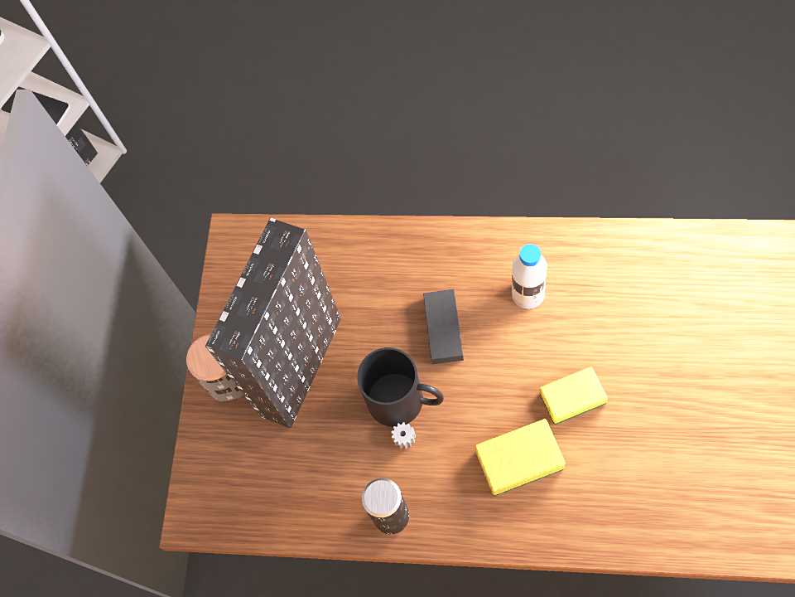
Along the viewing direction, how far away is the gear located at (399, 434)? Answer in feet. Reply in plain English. The depth is 5 ft.
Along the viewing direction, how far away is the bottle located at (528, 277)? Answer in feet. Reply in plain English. The depth is 5 ft.
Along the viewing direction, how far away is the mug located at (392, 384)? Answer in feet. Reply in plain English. The depth is 5 ft.
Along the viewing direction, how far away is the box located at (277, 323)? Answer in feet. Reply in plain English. The depth is 4 ft.
